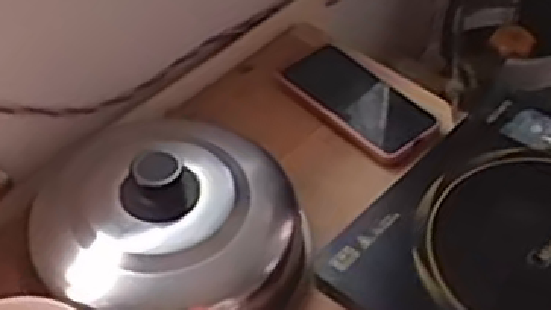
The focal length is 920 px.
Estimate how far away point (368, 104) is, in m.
0.91
